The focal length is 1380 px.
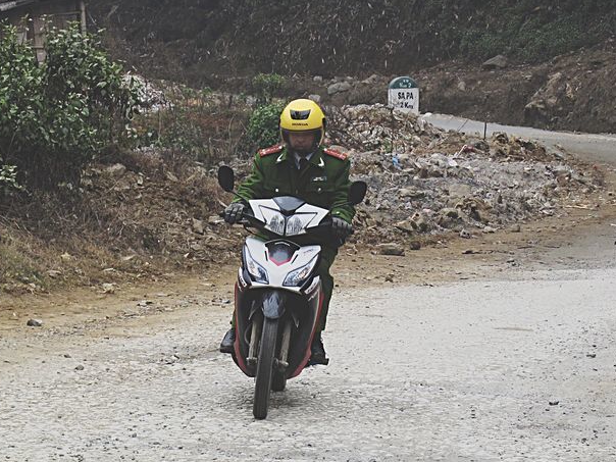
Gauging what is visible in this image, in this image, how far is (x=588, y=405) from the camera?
8.46 metres

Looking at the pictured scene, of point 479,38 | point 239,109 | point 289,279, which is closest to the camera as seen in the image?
point 289,279

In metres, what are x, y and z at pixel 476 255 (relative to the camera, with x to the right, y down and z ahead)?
(2.02, 0.29, 16.48)

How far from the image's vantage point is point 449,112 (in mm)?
40586

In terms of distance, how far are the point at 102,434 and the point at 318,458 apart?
1244 mm

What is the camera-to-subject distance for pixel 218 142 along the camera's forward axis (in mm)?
19778

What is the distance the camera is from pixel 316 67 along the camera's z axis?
49.7 meters

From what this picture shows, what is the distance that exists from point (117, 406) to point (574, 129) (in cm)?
2858

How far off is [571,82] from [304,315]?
99.6 ft

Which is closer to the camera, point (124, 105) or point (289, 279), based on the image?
point (289, 279)

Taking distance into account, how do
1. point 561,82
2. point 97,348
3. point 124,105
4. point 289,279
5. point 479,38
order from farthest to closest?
point 479,38
point 561,82
point 124,105
point 97,348
point 289,279

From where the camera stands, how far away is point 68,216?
15.2 meters

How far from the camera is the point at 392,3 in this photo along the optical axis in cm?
5016

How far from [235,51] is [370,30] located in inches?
245

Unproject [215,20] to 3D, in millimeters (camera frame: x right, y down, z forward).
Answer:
(-3706, -8447, 55929)

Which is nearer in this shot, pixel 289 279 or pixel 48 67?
pixel 289 279

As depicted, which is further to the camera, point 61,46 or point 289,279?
point 61,46

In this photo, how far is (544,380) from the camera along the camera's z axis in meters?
9.12

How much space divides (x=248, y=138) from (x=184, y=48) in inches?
1422

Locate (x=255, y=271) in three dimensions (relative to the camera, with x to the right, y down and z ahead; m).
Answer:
(-0.31, 0.24, 8.21)

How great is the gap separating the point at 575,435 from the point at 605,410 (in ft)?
2.34

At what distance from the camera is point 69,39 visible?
16.3m

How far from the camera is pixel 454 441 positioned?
296 inches
